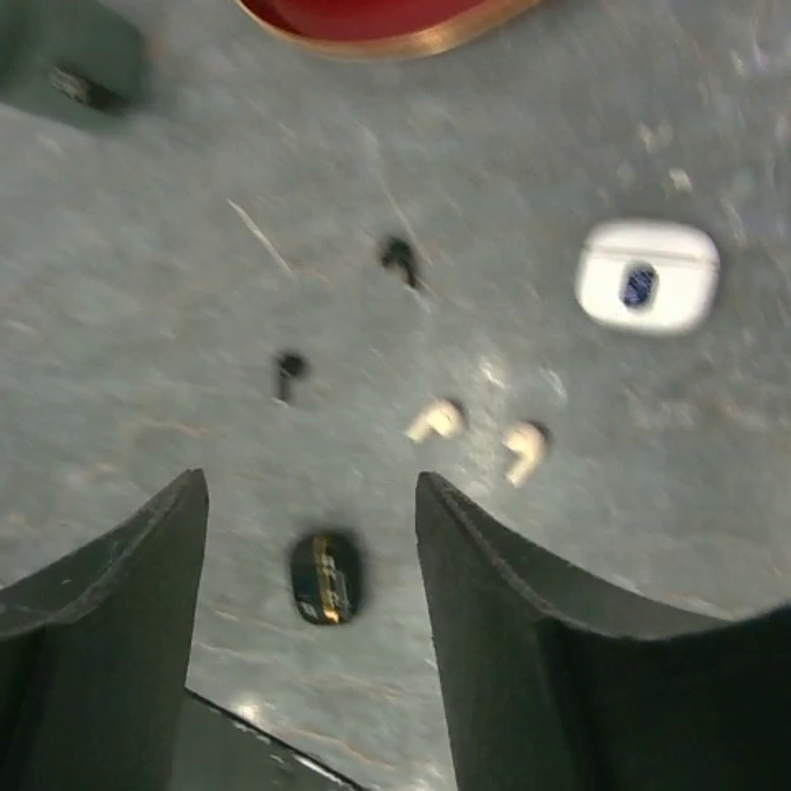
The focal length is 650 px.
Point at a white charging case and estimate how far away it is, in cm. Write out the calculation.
Pixel: (646, 279)
Opposite edges: (642, 331), (653, 221)
Apparent size = √((653 - 642)² + (331 - 221)²) = 111 px
Real size ≈ 4.8 cm
Distance from the camera = focal length · real size / apparent size = 650 · 4.8 / 111 = 28.1 cm
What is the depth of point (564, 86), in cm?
31.3
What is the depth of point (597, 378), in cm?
30.8
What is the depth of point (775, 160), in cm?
27.0
